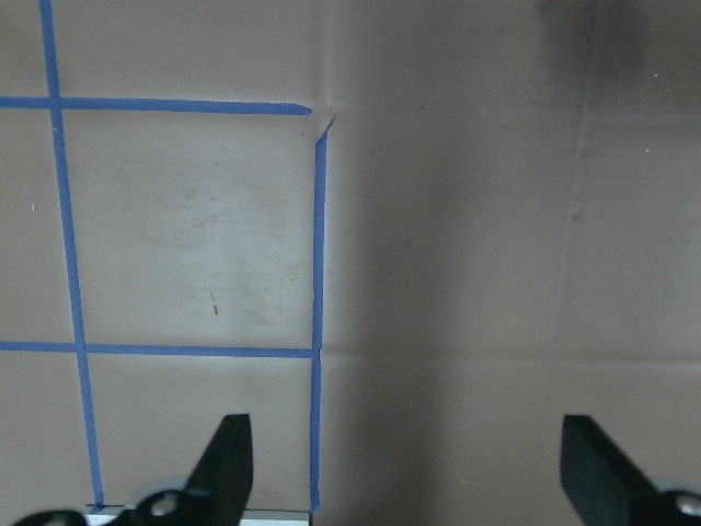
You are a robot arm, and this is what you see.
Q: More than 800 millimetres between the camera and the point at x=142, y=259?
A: No.
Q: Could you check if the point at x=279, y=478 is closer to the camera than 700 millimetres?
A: Yes.
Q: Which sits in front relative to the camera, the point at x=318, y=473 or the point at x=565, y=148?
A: The point at x=565, y=148.
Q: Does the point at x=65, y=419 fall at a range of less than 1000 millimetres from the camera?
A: Yes.
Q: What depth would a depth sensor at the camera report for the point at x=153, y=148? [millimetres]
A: 465 millimetres.
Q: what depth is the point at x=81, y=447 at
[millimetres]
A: 539 millimetres.
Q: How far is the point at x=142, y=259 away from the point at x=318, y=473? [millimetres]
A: 290 millimetres.
